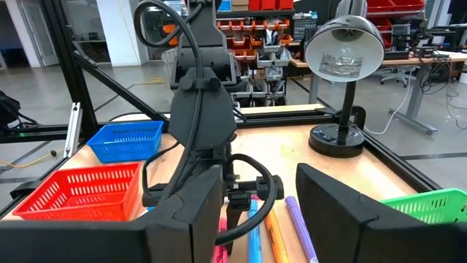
Question: Would tapping the green basket near (436, 207) from the left move it closer to the middle of the image?
Answer: no

Question: Suppose the picture is drawn on a screen starting at its top row. Which shows up first, the marker near (290, 201) or the pink highlighter near (222, 253)?
Answer: the marker

Question: A horizontal line sweeps down the photo from the top edge. Which of the pink highlighter near (222, 253) or the marker near (290, 201) does it touch first?
Answer: the marker

Question: Which half of the photo should I crop off to keep the part of the green basket near (436, 207), right or left?
Answer: left

